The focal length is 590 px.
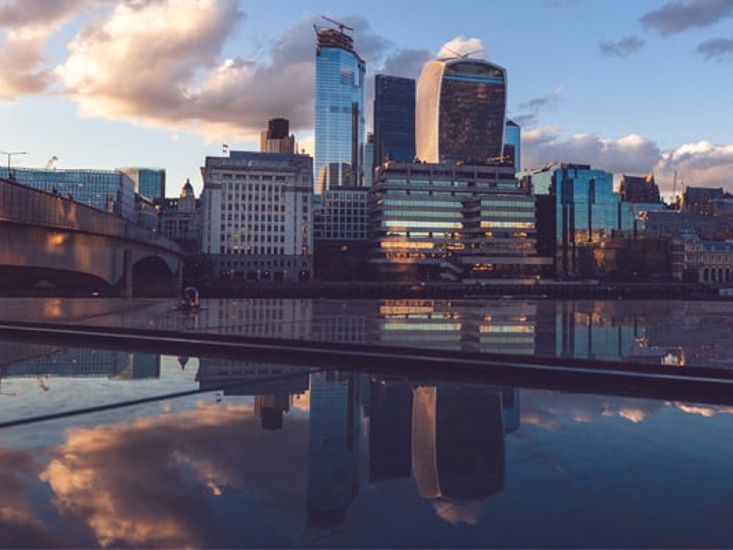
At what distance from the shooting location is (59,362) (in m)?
14.8

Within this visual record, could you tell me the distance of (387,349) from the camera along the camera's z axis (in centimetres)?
1387

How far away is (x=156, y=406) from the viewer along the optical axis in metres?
9.95

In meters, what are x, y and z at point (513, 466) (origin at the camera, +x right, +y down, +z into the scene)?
(1.68, 2.19, 6.60)

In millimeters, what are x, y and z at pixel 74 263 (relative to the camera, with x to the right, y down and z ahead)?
(-22000, -878, 47162)

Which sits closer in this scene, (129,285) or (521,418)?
(521,418)

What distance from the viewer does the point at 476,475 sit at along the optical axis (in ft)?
21.1

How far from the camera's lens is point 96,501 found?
590 cm

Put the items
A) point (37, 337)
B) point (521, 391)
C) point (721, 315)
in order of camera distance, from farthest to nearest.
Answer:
point (721, 315) → point (37, 337) → point (521, 391)

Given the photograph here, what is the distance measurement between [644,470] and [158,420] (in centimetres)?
673

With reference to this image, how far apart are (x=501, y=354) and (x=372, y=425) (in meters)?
4.93

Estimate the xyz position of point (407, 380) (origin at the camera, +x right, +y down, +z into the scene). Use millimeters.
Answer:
(839, 2105, 11754)

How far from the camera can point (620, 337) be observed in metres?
16.3

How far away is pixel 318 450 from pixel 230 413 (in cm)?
246

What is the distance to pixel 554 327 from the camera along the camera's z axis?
19.3 m

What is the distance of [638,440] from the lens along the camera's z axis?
24.2 ft

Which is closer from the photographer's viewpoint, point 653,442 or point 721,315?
point 653,442

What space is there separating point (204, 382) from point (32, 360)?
5801 millimetres

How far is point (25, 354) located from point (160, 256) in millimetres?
67356

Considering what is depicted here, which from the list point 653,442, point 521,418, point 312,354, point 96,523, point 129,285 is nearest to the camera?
point 96,523

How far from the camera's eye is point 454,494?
5.91m

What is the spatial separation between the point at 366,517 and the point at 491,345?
934cm

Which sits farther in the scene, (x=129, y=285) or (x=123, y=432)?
(x=129, y=285)
